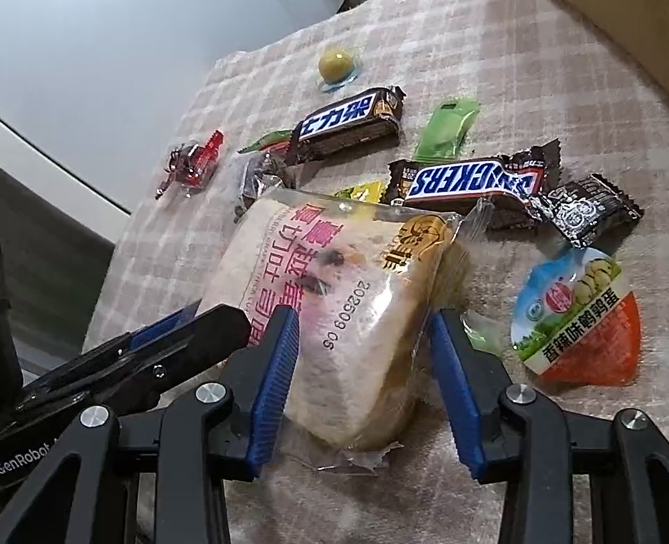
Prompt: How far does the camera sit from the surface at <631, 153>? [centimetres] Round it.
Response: 12 centimetres

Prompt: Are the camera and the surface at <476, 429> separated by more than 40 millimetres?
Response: yes

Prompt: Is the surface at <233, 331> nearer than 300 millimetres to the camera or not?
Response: yes

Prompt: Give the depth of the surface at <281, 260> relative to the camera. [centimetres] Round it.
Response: 15 centimetres

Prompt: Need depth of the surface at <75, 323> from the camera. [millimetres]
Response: 467 millimetres

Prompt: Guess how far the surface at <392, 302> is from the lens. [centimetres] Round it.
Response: 12 centimetres

